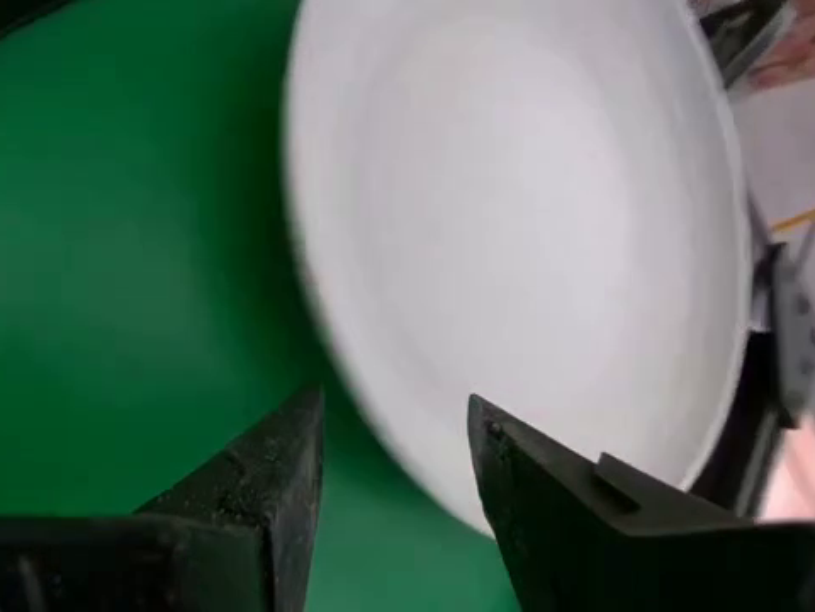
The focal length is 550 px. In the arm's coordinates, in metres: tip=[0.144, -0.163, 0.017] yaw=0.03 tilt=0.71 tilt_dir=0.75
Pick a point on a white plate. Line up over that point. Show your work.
White plate: at (535, 221)
Spot straight below the gripper: (300, 390)
Gap right in the image ≈ 0.094 m
Gap up in the image ≈ 0.056 m
Image right, in the arm's axes = (cos(yaw), sin(yaw)) = (cos(0.03), sin(0.03)) = (1.000, 0.030)
Image up, in the arm's axes = (-sin(yaw), cos(yaw)) = (-0.030, 1.000)
Move = gap right × image right + gap up × image up = 0.094 × (1.000, 0.030) + 0.056 × (-0.030, 1.000) = (0.092, 0.059) m
Goal = tip + move = (0.144, -0.163) + (0.092, 0.059) = (0.236, -0.104) m
Distance to move = √(0.092² + 0.059²) = 0.109 m
Lined up before the move (within 0.02 m)? 0.109 ≥ 0.02, so no
